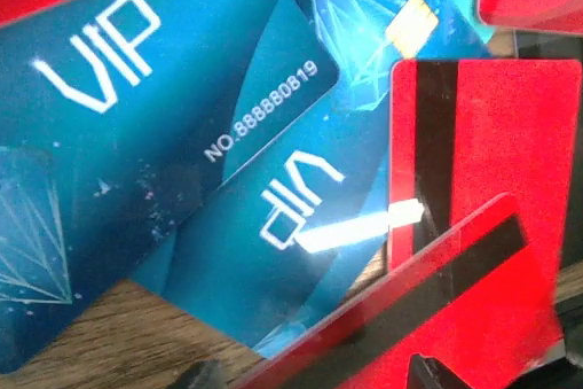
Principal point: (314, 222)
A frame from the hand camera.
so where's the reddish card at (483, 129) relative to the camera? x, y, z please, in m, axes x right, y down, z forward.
(0.040, -0.022, 0.106)
